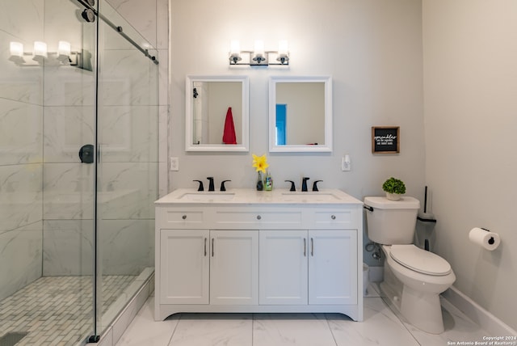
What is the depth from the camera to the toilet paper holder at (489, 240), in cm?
154.9
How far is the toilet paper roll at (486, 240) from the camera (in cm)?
154.2
